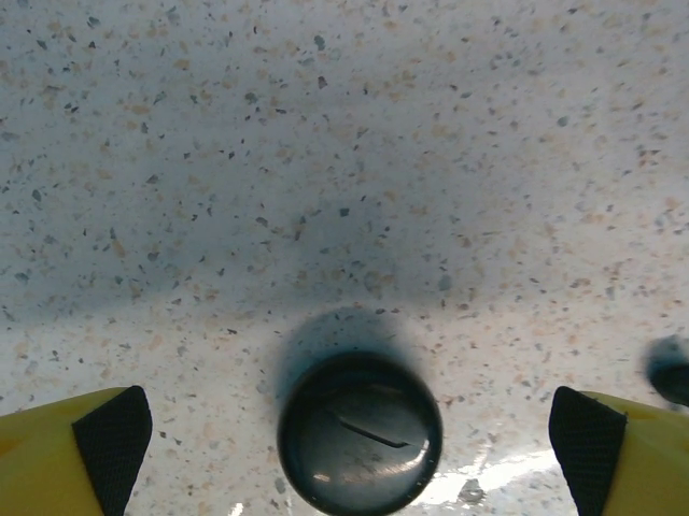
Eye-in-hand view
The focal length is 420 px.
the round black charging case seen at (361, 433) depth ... 0.117 metres.
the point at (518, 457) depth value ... 0.138 metres.
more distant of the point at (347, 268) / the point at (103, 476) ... The point at (347, 268).
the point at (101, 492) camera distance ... 0.078 metres.
